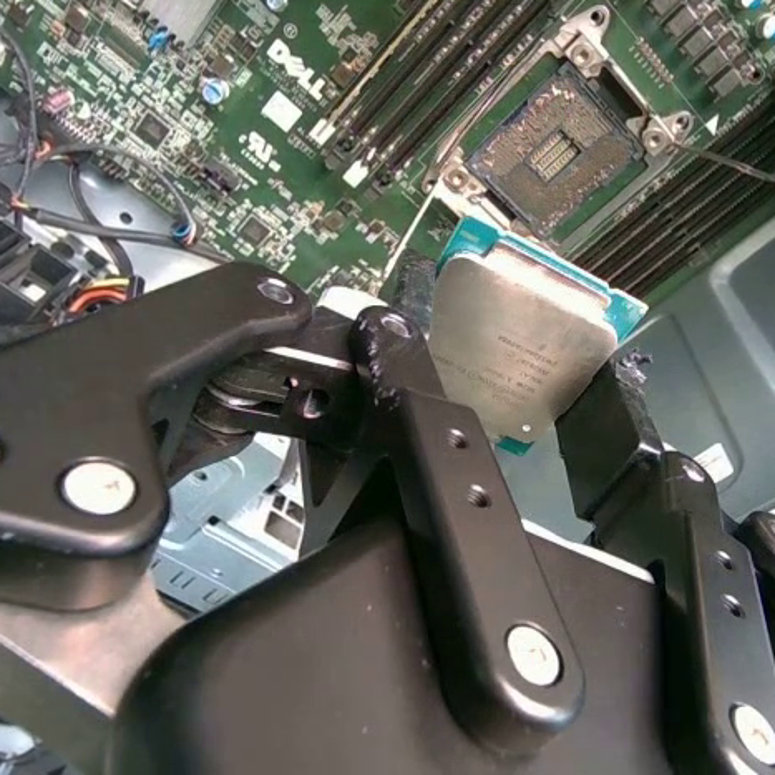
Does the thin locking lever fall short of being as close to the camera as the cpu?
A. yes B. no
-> A. yes
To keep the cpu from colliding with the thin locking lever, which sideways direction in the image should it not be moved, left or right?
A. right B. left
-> A. right
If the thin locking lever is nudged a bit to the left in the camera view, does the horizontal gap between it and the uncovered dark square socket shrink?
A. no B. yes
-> B. yes
